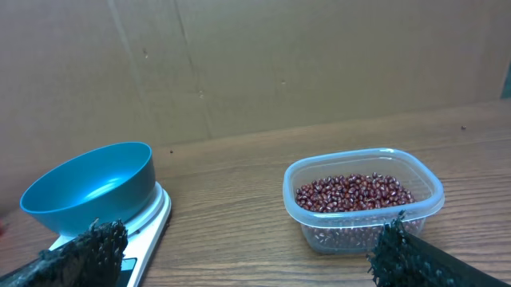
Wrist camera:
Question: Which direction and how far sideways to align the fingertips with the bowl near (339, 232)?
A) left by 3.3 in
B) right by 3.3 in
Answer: B) right by 3.3 in

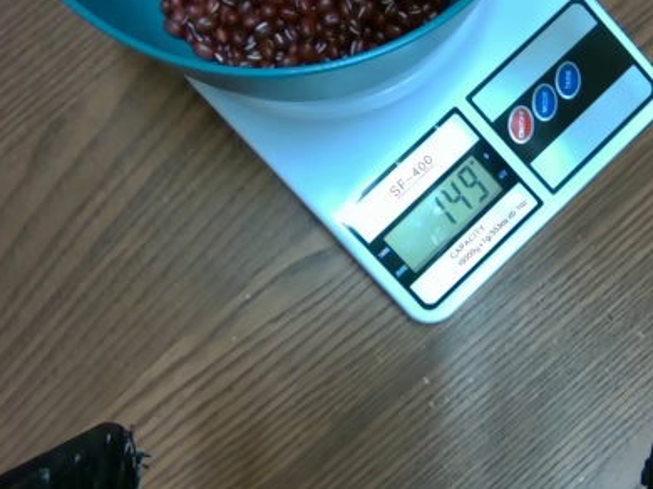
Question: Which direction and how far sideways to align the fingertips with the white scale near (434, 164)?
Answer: Right by 0.6 in

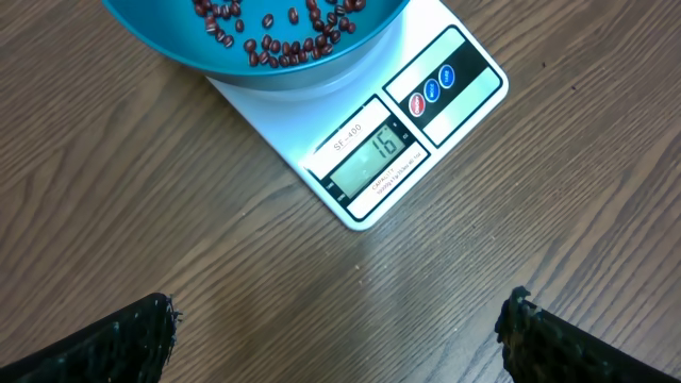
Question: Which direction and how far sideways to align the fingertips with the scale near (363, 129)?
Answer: Right by 0.6 in

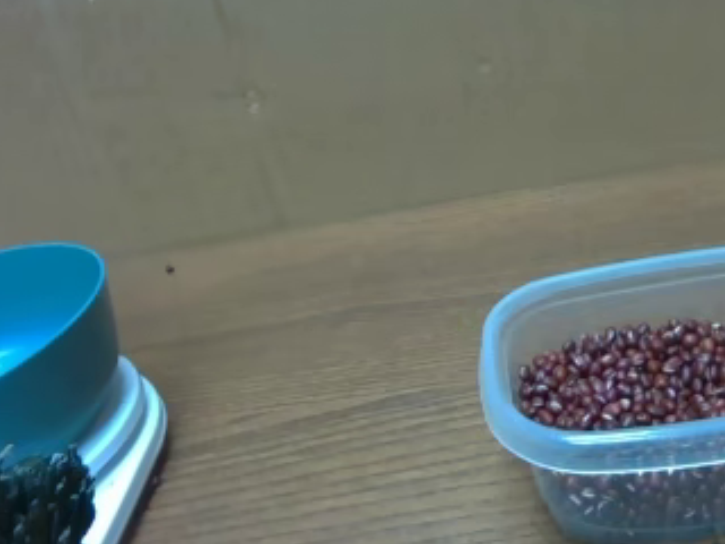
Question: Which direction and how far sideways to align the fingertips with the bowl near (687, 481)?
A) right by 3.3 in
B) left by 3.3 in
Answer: A) right by 3.3 in

